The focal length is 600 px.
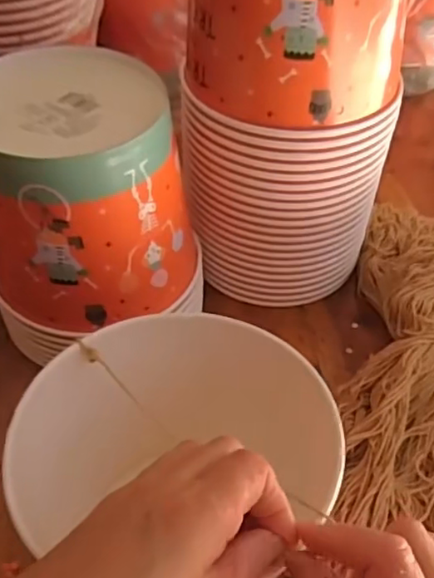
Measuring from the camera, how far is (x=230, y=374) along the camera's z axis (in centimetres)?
33.4

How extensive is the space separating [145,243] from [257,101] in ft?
0.390

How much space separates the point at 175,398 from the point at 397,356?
18.8 cm

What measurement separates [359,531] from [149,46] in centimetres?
61.1

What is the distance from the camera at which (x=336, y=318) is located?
1.740 feet

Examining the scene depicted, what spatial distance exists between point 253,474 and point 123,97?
11.32 inches

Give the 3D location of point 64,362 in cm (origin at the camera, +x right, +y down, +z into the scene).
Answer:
(-8.1, 4.3, 32.8)

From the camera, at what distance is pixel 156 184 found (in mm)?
409

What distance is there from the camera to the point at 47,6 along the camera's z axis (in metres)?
0.550

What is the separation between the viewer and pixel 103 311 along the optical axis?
1.424 ft

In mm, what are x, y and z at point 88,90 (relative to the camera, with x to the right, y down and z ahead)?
(-83, -124, 433)

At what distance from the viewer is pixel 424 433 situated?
40.4 centimetres

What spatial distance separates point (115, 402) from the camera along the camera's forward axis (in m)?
0.326

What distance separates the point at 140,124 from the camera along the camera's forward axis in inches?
16.02

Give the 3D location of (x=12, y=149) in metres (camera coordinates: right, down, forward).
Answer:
(-0.119, -0.076, 0.382)

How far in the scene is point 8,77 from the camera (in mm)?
429
